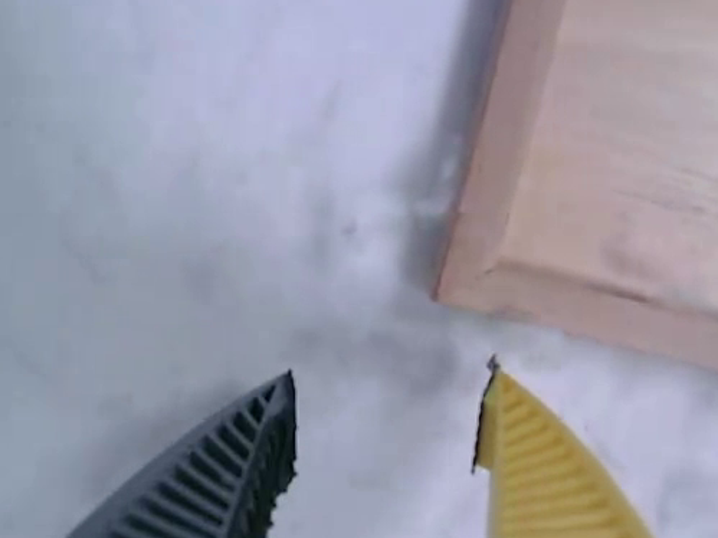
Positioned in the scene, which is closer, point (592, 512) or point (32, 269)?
point (592, 512)

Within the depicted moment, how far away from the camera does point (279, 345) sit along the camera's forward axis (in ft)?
0.430

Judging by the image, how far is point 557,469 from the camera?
96mm

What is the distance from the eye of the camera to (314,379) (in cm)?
13.2

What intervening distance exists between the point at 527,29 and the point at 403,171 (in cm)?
3.4

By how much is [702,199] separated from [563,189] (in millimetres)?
27

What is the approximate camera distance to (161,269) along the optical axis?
13.0 centimetres

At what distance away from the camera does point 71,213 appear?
12.9 cm

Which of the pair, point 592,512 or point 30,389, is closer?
point 592,512

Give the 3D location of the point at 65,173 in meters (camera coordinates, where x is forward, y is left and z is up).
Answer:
(0.129, 0.059, 0.019)

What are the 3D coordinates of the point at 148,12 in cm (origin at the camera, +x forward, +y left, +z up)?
(12.7, 4.1, 5.0)

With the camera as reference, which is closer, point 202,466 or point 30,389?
point 202,466

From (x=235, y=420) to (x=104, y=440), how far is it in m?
0.041

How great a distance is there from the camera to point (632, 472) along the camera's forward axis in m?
0.133

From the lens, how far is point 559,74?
0.417ft

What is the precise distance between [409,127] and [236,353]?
0.186 ft

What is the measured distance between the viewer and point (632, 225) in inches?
5.08

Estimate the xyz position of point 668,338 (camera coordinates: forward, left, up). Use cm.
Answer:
(12.8, -5.9, -1.3)

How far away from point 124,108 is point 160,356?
0.050 meters

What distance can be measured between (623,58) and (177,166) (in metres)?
0.088

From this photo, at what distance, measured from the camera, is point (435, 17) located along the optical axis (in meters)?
0.127
